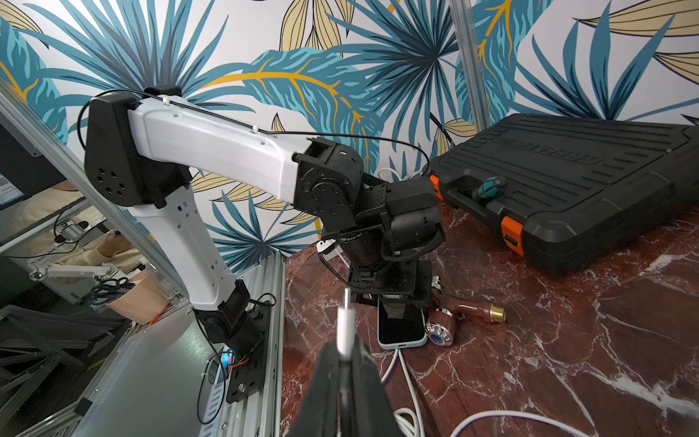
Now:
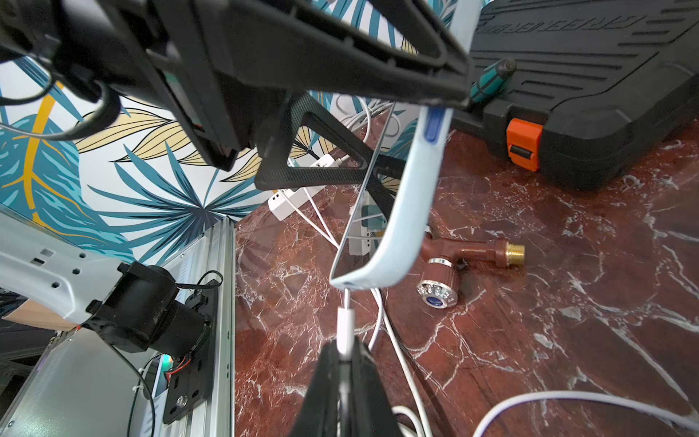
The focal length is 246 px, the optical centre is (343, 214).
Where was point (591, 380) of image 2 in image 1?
[536, 407]
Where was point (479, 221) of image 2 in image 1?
[478, 287]
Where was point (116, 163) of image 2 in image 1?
[213, 201]
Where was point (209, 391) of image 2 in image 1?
[262, 384]
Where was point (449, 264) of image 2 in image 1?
[450, 314]
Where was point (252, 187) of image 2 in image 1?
[303, 231]
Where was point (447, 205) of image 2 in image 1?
[456, 271]
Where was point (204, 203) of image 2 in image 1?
[265, 238]
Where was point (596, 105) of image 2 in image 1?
[556, 220]
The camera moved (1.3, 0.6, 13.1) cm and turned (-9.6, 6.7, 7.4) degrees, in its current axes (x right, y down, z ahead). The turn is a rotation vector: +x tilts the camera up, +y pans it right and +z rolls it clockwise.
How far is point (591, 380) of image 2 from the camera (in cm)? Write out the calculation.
In image 1: (536, 407)
Lens distortion: small, but non-square pixels can throw off triangulation
Estimated depth ≈ 17.2 cm
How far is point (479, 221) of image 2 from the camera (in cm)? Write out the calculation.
In image 1: (478, 287)
Lens distortion: small
Corrected for the turn = (478, 287) rotated by (9.6, -6.7, -7.4) degrees = (444, 227)
Parallax in x = 444 - 479 = -35 px
Pixels from centre = 444 - 343 = 101 px
Depth = (focal length × move right - pixels from centre × move ahead) / parallax = (246 × 1.3 - 101 × 13.1) / (-35) = (319.8 - 1323.1) / (-35) = -1003.3 / (-35) = 28.7 cm
